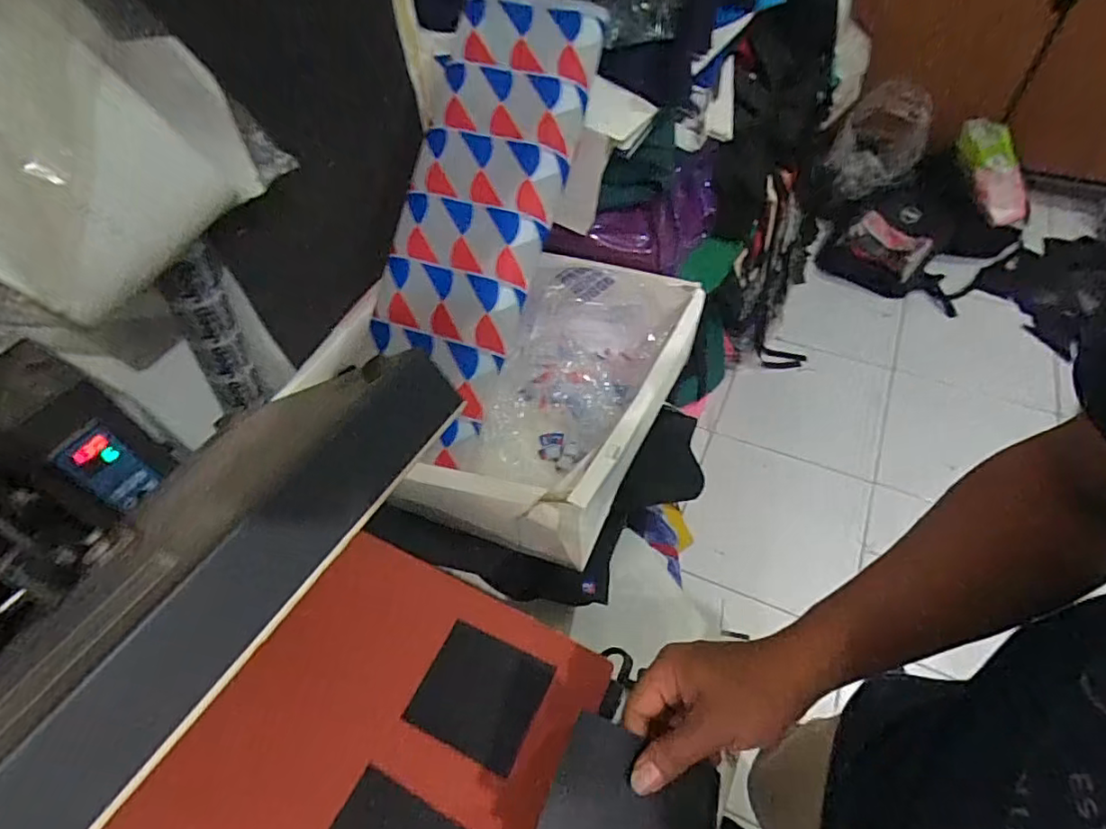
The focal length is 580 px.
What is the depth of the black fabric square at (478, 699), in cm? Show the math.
Opposite edges: (507, 642), (454, 749)
True size ≈ 10.0 cm
Size in the image = √((507 − 454)² + (749 − 642)²) = 119 px
Distance from the camera = focal length × true size ÷ size in the image = 580 × 10.0 ÷ 119 = 48.7 cm
